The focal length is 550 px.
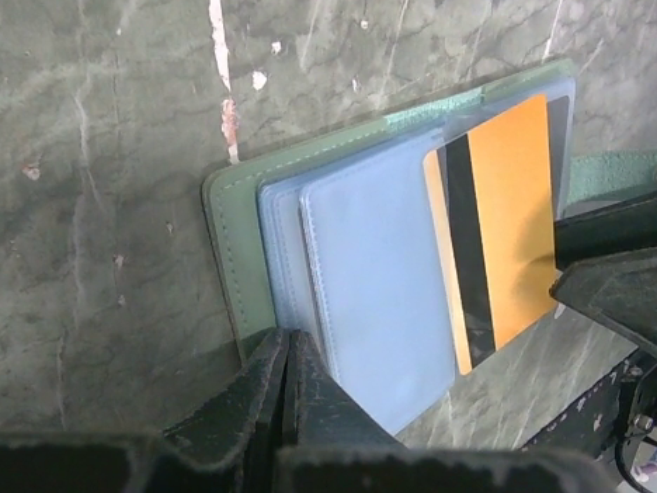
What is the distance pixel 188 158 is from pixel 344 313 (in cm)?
5.9

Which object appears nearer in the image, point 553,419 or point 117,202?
point 117,202

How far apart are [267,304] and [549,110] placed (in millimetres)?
125

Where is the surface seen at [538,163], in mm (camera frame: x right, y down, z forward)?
(71, -28, 190)

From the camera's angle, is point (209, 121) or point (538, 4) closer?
point (209, 121)

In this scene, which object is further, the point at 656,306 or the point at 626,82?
the point at 626,82

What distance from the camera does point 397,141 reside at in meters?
0.156

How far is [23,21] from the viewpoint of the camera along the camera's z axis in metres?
0.096

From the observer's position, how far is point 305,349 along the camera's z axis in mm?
131

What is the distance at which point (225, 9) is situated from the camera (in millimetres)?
120

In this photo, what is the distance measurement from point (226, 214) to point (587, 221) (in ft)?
0.462

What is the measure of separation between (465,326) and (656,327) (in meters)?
0.059

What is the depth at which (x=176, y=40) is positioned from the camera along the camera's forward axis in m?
0.115

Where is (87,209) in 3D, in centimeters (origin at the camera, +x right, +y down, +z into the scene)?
(-4.9, -0.7, 11.1)

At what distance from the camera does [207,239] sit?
0.131 metres

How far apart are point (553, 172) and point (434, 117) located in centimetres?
6.6

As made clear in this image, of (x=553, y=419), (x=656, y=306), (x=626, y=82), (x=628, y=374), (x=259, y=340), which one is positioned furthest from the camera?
(x=628, y=374)

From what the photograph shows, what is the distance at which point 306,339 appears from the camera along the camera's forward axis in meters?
0.140

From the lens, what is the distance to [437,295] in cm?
17.6

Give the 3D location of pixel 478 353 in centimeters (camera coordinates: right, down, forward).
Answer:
(5.4, 3.9, 19.8)

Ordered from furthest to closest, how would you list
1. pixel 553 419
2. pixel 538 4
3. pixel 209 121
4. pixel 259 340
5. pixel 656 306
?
1. pixel 553 419
2. pixel 538 4
3. pixel 656 306
4. pixel 259 340
5. pixel 209 121

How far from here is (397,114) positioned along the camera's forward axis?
161 mm

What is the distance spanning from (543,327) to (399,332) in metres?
0.128
